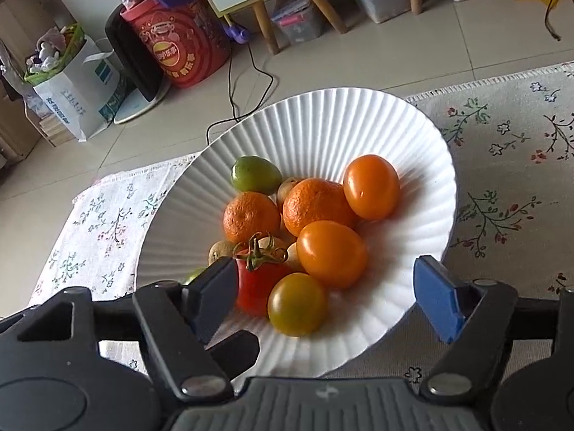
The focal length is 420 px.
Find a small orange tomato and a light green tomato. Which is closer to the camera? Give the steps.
Small orange tomato: pixel (371, 182), depth ≈ 20.9 cm
Light green tomato: pixel (252, 172), depth ≈ 26.3 cm
Depths: 20.9 < 26.3
Closer to the camera: small orange tomato
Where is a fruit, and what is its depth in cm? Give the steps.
Pixel: (333, 255)
Endpoints: (301, 231), (362, 273)
Size in the image = √((362 − 301)² + (273 − 231)²) = 74 px
Real size ≈ 3.5 cm
Depth = focal length × real size ÷ size in the image = 420 × 3.5 ÷ 74 = 19.9 cm
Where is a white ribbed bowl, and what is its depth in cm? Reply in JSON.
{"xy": [311, 134], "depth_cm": 28.3}
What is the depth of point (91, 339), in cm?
6.2
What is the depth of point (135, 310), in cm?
8.0
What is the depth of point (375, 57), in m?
0.987
